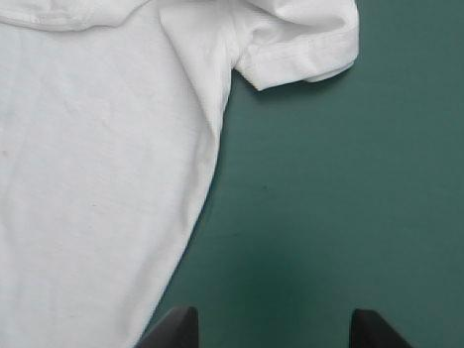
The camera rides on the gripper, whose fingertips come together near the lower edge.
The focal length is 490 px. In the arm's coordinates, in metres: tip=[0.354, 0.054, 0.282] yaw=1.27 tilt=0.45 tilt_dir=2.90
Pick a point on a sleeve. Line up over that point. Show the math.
Sleeve: at (290, 40)
Where the gripper would land: (276, 290)
Error right in the picture: about 0.006 m
Error up in the picture: about 0.158 m
Picture right, in the arm's axes = (cos(yaw), sin(yaw)) = (cos(1.27), sin(1.27)) = (0.296, 0.955)
Picture up, in the arm's axes = (-sin(yaw), cos(yaw)) = (-0.955, 0.296)
Move = error right * picture right + error up * picture up = 0.006 * (0.296, 0.955) + 0.158 * (-0.955, 0.296) = (-0.149, 0.052) m
New position = tip + move = (0.354, 0.054) + (-0.149, 0.052) = (0.205, 0.106) m
Length of the move = sqrt((-0.149)^2 + 0.052^2) = 0.158 m
Lined up before moving (within 0.02 m)? 0.158 >= 0.02, so no
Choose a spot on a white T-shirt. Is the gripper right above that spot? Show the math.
White T-shirt: at (88, 103)
Where the gripper would land: (276, 290)
Error right in the picture: about -0.124 m
Error up in the picture: about 0.119 m
Picture right, in the arm's axes = (cos(yaw), sin(yaw)) = (cos(1.27), sin(1.27)) = (0.296, 0.955)
Picture up, in the arm's axes = (-sin(yaw), cos(yaw)) = (-0.955, 0.296)
Move = error right * picture right + error up * picture up = -0.124 * (0.296, 0.955) + 0.119 * (-0.955, 0.296) = (-0.150, -0.083) m
New position = tip + move = (0.354, 0.054) + (-0.150, -0.083) = (0.204, -0.029) m
Length of the move = sqrt((-0.150)^2 + (-0.083)^2) = 0.171 m
Lined up (within 0.02 m)? 0.171 >= 0.02, so no
